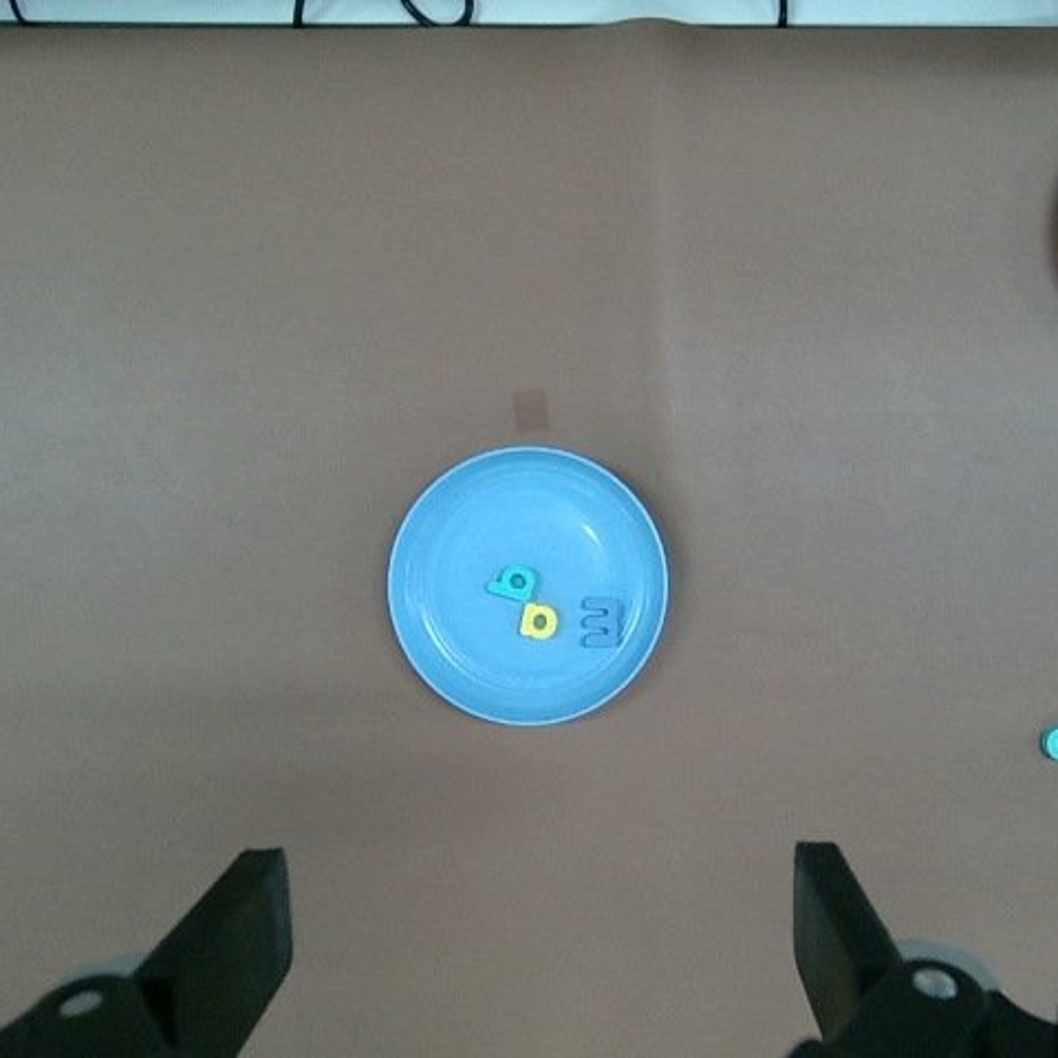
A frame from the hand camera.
Is the breadth of the blue plate smaller than 27 cm? Return JSON.

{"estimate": true}

